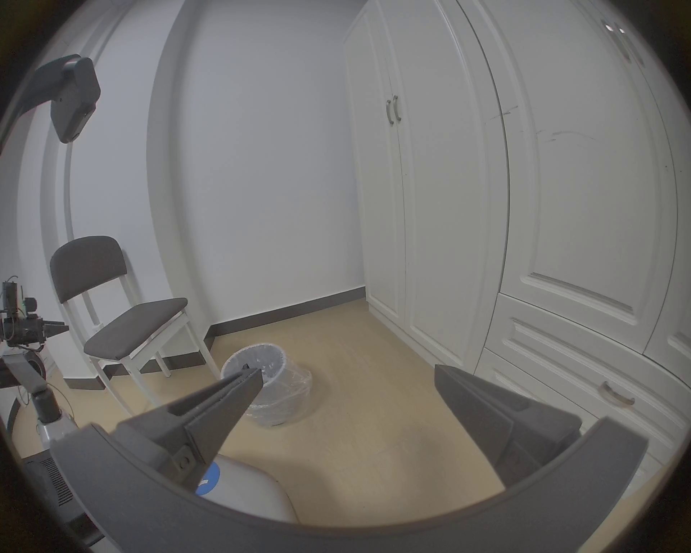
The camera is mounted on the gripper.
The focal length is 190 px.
1. depth from camera for the point at (388, 413)
(in cm) Format: JSON
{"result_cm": 57.1}
2. How far would I have to move to get from the point at (388, 413) to the point at (215, 389) in a straight line (cm)? Format: JSON
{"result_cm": 70.6}
3. Which one is more in the foreground, the point at (236, 139) or the point at (215, 389)? Format: JSON
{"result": "point at (215, 389)"}
4. What's the z-distance of the point at (349, 336) from the camera (cm)? Format: JSON
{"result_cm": 103.2}
5. If I'm looking through this camera, how far away is the point at (214, 247) (cm)? Format: JSON
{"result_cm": 96.1}
